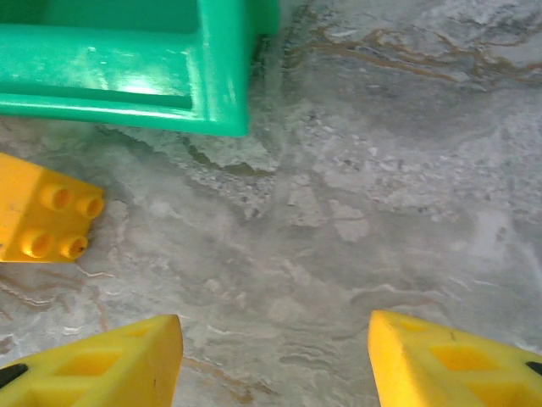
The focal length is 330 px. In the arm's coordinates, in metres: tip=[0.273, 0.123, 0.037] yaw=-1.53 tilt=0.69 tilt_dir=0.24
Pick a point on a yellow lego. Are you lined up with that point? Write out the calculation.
Yellow lego: at (49, 208)
Going straight down, the gripper lands at: (285, 320)
Offset right in the picture: about -0.075 m
Offset up in the picture: about 0.038 m
Picture right, in the arm's axes = (cos(yaw), sin(yaw)) = (cos(-1.53), sin(-1.53)) = (0.041, -0.999)
Picture up, in the arm's axes = (-sin(yaw), cos(yaw)) = (0.999, 0.041)
Move = offset right * picture right + offset up * picture up = -0.075 * (0.041, -0.999) + 0.038 * (0.999, 0.041) = (0.035, 0.076) m
New position = tip + move = (0.273, 0.123) + (0.035, 0.076) = (0.308, 0.199) m
Length of the move = sqrt(0.035^2 + 0.076^2) = 0.084 m
Lined up (within 0.02 m)? 0.084 >= 0.02, so no
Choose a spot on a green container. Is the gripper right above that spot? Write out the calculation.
Green container: at (157, 64)
Going straight down, the gripper lands at: (285, 320)
Offset right in the picture: about -0.030 m
Offset up in the picture: about 0.073 m
Picture right, in the arm's axes = (cos(yaw), sin(yaw)) = (cos(-1.53), sin(-1.53)) = (0.041, -0.999)
Picture up, in the arm's axes = (-sin(yaw), cos(yaw)) = (0.999, 0.041)
Move = offset right * picture right + offset up * picture up = -0.030 * (0.041, -0.999) + 0.073 * (0.999, 0.041) = (0.072, 0.033) m
New position = tip + move = (0.273, 0.123) + (0.072, 0.033) = (0.345, 0.156) m
Length of the move = sqrt(0.072^2 + 0.033^2) = 0.079 m
Lined up (within 0.02 m)? 0.079 >= 0.02, so no
